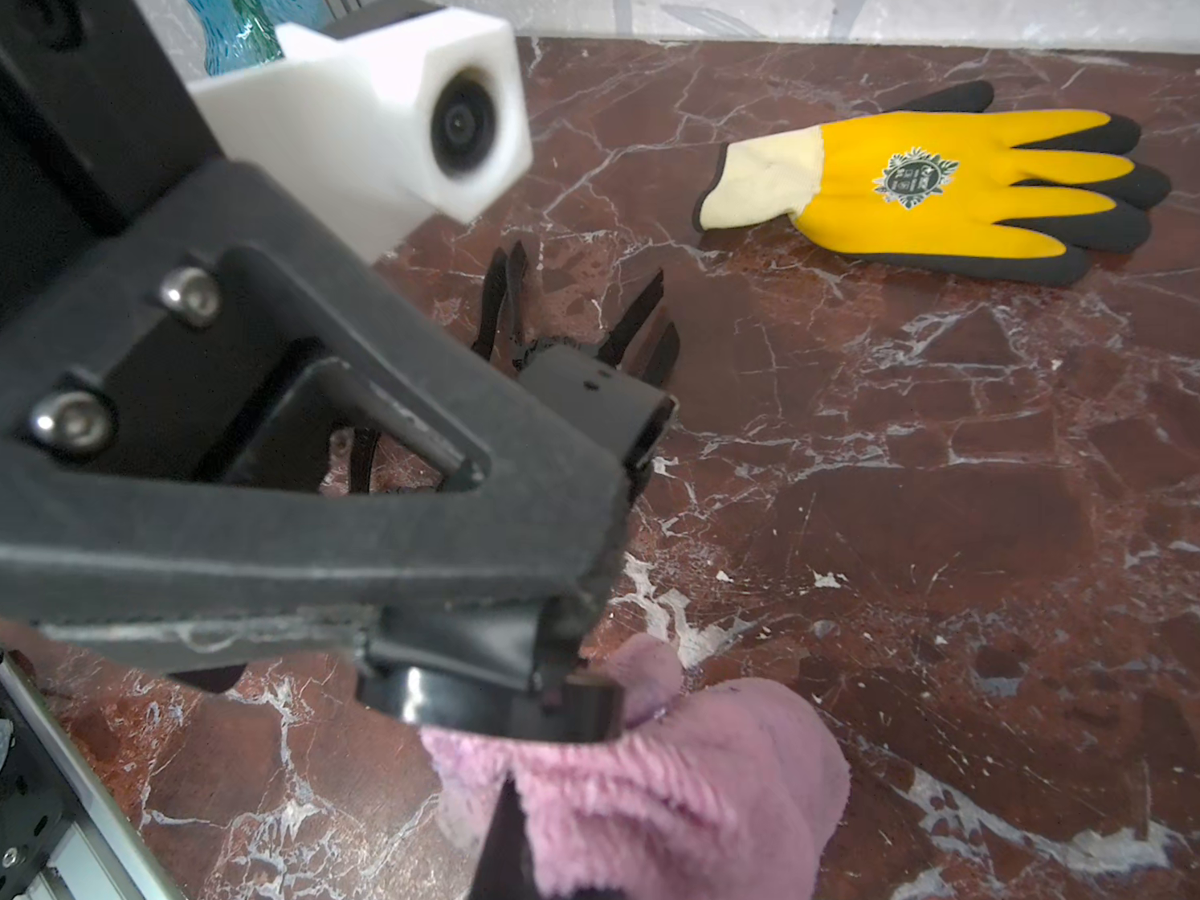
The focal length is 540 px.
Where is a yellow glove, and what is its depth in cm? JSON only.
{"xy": [1022, 176], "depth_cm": 31.4}
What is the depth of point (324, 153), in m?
0.118
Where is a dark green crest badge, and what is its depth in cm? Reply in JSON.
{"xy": [915, 179], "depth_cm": 33.2}
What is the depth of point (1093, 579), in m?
0.246
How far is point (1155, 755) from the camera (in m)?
0.217
